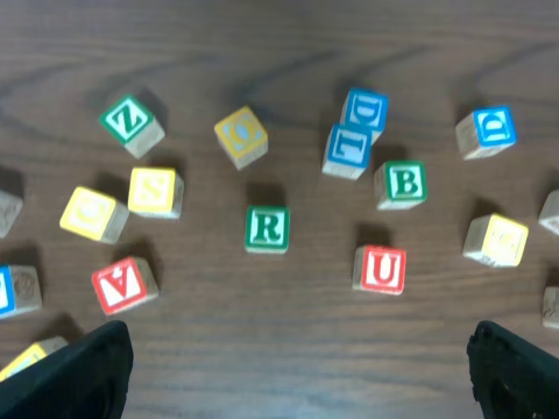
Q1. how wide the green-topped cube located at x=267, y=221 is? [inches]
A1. 1.1 inches, roughly.

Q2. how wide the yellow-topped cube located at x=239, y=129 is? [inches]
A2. 1.2 inches, roughly.

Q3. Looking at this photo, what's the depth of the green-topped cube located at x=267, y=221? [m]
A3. Looks like 0.264 metres.

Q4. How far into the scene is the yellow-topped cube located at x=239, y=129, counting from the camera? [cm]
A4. 27.4 centimetres.

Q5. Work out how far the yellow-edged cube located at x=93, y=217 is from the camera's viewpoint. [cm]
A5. Approximately 25.6 centimetres.

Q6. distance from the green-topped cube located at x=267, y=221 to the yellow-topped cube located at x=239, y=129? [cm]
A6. About 7.0 centimetres.

